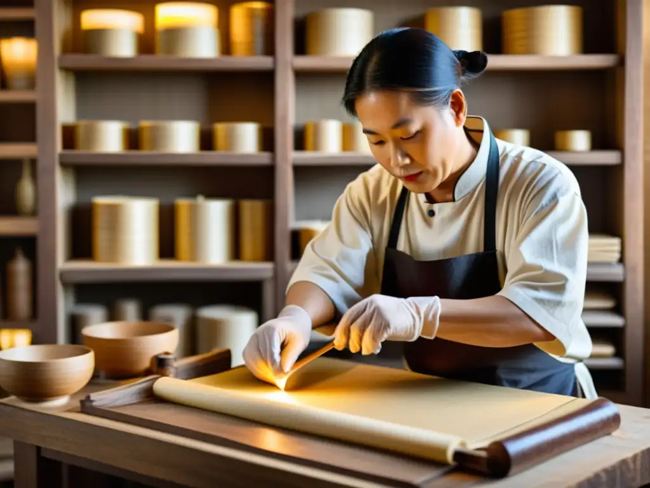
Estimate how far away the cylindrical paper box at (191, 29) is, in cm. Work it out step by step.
Edge pixels: (155, 29), (218, 29)
Actual span ≈ 27.6 cm
Span in pixels = 218 - 155 = 63 px
Focal length ≈ 840 px
Distance from the camera = focal length · actual span / span in pixels = 840 · 27.6 / 63 = 368.0 cm
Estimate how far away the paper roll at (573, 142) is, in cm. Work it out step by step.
Edge pixels: (554, 140), (591, 140)
Actual span ≈ 16.0 cm
Span in pixels = 591 - 554 = 37 px
Distance from the camera = focal length · actual span / span in pixels = 840 · 16.0 / 37 = 363.2 cm
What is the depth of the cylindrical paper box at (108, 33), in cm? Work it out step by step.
Edge pixels: (81, 29), (144, 29)
Actual span ≈ 27.4 cm
Span in pixels = 144 - 81 = 63 px
Distance from the camera = focal length · actual span / span in pixels = 840 · 27.4 / 63 = 365.3 cm
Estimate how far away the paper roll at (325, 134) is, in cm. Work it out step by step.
Edge pixels: (303, 136), (342, 136)
Actual span ≈ 17.3 cm
Span in pixels = 342 - 303 = 39 px
Distance from the camera = focal length · actual span / span in pixels = 840 · 17.3 / 39 = 372.6 cm
